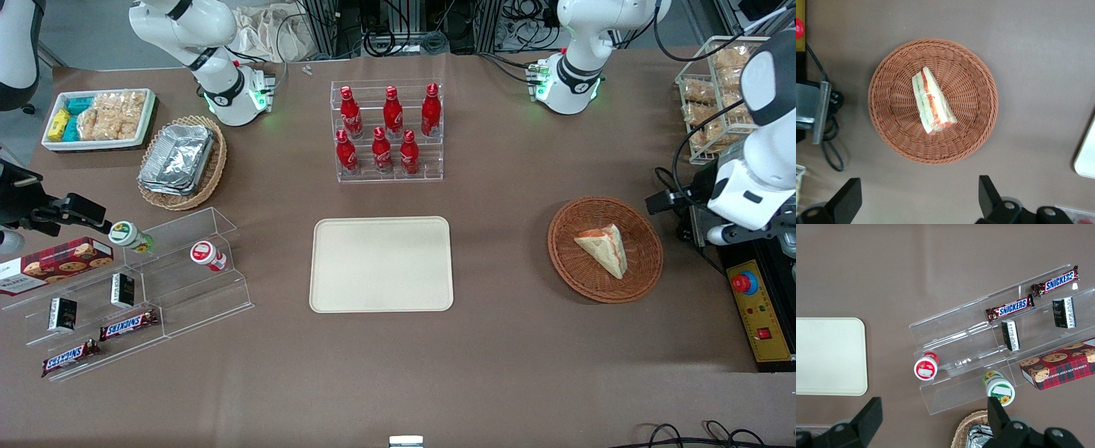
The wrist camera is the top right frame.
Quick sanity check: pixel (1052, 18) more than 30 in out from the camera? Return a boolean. False
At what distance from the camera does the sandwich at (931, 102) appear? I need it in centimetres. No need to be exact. 40 cm
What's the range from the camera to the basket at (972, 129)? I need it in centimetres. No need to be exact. 50 cm
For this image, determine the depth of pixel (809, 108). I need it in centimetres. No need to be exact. 46 cm
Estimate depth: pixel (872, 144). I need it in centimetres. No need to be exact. 55 cm
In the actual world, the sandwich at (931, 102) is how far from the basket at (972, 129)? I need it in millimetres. 149 mm
